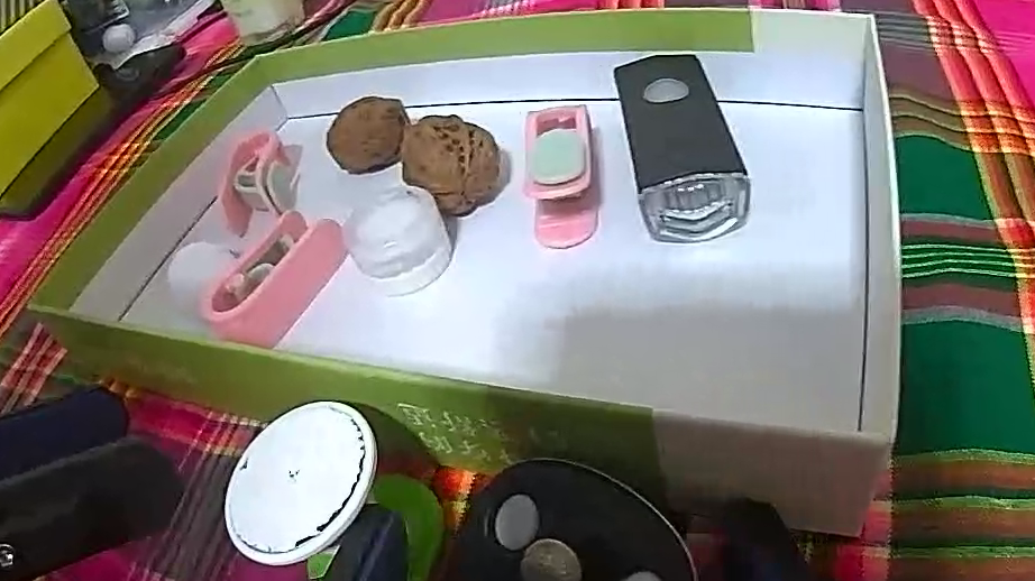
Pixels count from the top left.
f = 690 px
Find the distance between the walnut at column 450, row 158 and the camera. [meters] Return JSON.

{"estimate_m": 0.186}

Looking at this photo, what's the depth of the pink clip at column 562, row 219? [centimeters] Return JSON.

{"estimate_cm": 18.9}

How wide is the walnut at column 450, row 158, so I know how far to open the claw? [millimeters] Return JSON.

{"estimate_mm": 28}

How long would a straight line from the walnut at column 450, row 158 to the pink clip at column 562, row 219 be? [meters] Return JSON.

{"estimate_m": 0.036}

